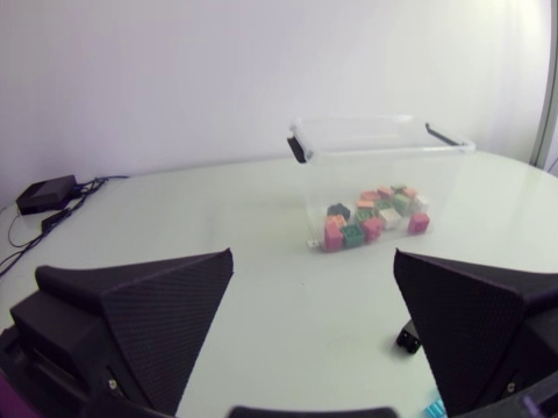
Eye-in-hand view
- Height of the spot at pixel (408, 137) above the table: 13.6 cm
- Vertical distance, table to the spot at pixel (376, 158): 17.2 cm
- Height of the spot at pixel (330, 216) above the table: 7.7 cm
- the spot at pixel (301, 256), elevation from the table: 0.0 cm
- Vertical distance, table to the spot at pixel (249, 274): 0.0 cm
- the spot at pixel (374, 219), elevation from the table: 5.8 cm
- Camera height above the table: 29.6 cm
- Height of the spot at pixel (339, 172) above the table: 15.1 cm
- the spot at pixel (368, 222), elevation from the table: 5.5 cm
